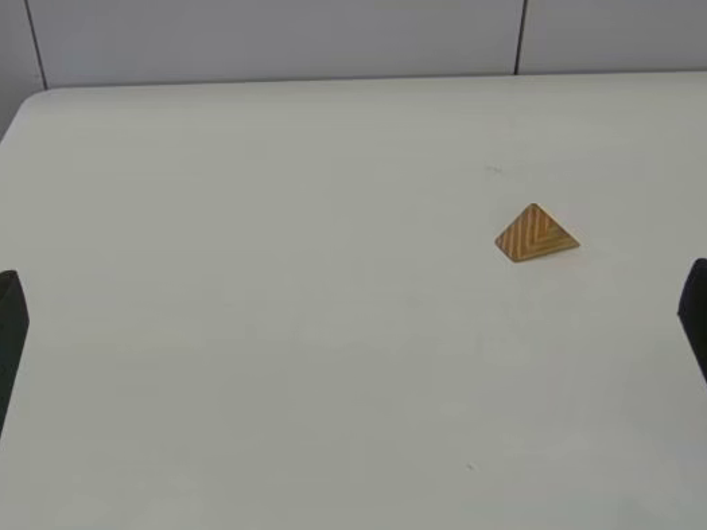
lens-to-spot at <602, 85> distance	736 mm
the triangular block seen at <535, 234> z distance from camera	548 mm
farther target (the spot at <321, 279>, the spot at <338, 159>)	the spot at <338, 159>
closest between the spot at <668, 470> and the spot at <37, 193>	the spot at <668, 470>
the spot at <372, 203> camera depth	592 mm
